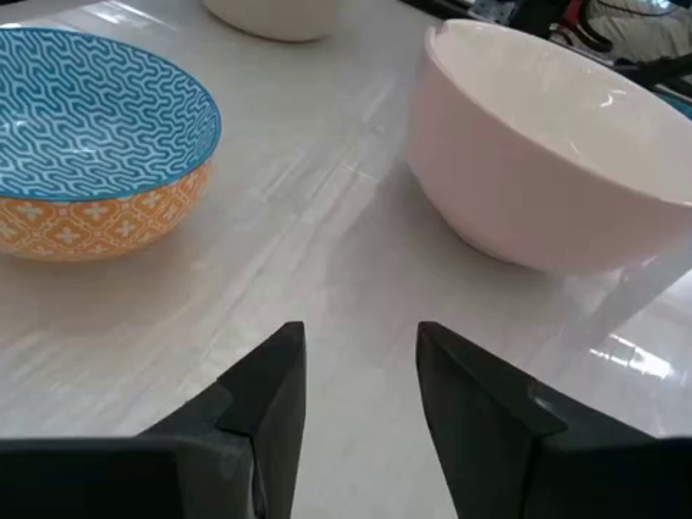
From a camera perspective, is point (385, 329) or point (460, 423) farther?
point (385, 329)

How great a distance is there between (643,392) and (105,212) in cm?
27.1

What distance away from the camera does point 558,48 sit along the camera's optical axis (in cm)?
32.3

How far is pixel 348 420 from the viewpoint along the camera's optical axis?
0.185 meters

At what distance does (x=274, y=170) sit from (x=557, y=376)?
193mm

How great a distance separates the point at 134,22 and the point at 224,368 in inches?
12.60

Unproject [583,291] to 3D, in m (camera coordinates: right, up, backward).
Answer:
(0.148, -0.020, -0.300)

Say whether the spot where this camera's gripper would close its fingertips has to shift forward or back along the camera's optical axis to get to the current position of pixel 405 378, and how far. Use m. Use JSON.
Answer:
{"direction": "forward", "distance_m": 0.099}

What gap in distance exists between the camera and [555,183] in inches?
8.04

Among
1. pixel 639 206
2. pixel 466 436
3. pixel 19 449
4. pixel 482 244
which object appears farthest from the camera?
pixel 482 244

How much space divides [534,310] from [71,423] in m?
0.234

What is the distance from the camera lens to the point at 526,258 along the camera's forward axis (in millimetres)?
247

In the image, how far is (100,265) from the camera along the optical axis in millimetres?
196

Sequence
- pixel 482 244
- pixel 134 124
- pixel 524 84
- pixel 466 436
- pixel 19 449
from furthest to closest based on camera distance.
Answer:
pixel 524 84 → pixel 482 244 → pixel 134 124 → pixel 466 436 → pixel 19 449

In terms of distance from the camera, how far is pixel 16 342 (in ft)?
0.531

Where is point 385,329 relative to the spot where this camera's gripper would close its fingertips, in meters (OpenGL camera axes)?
(0.015, -0.013, -0.115)

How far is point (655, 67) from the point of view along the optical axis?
627mm

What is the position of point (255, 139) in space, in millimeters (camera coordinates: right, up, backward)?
(-59, 79, -302)

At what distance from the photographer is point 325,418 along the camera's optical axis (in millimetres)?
182

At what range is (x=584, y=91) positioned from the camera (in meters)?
0.325

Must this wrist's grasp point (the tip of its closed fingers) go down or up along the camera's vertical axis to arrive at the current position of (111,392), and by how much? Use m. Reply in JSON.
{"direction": "down", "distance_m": 0.027}

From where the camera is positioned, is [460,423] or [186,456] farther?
[460,423]

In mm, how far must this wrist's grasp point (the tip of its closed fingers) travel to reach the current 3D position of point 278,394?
40

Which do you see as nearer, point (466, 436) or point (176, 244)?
point (466, 436)

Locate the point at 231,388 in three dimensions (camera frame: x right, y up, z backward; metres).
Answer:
(-0.018, -0.020, -0.072)

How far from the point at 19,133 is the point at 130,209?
3.94 inches

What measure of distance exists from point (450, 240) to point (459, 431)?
21.9 centimetres
